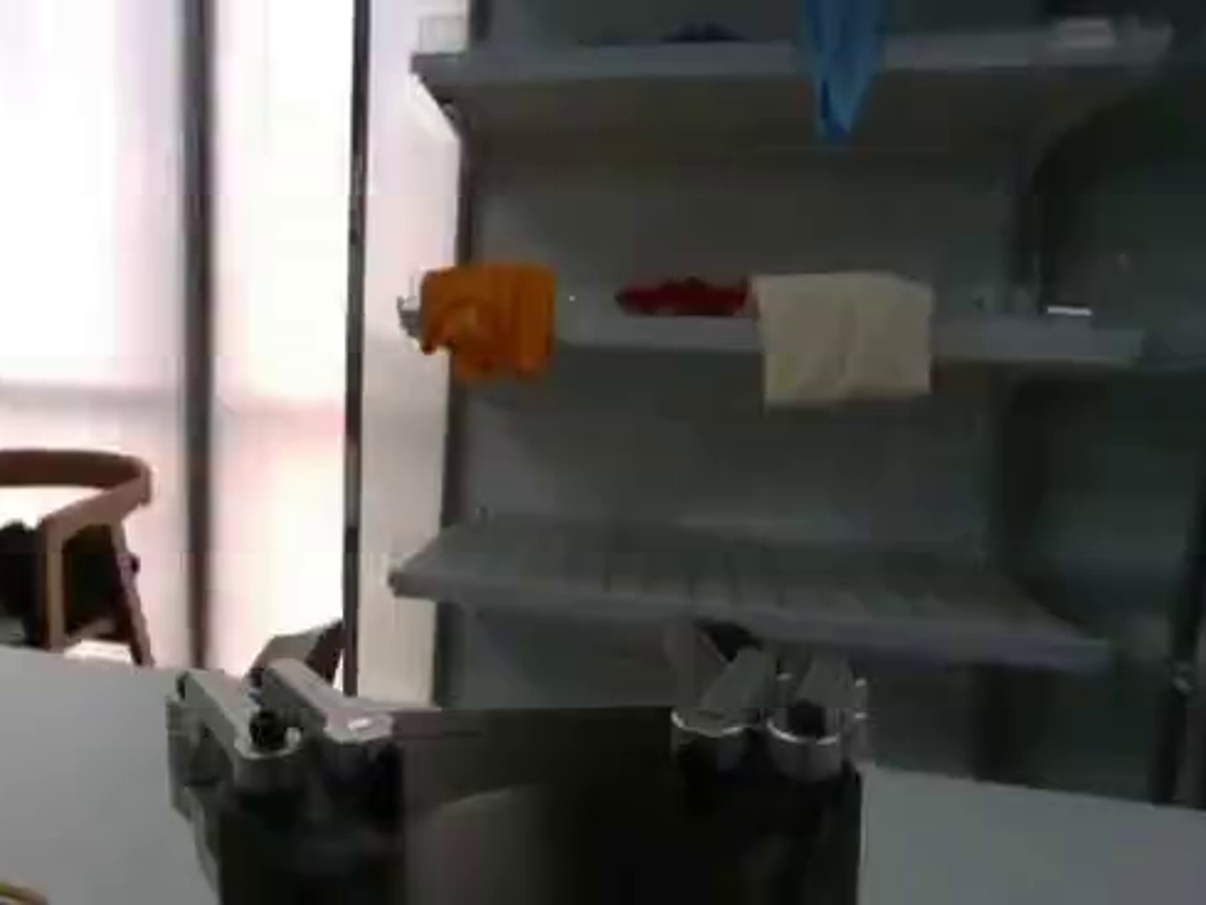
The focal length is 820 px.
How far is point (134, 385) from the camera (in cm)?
195.7
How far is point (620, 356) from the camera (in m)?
1.419
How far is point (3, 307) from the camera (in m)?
2.033
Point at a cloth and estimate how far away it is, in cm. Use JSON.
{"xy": [844, 324], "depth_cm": 98.6}
